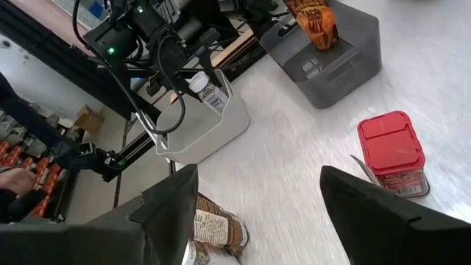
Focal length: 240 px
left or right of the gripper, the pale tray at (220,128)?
left
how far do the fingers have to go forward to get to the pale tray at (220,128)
33.8 cm
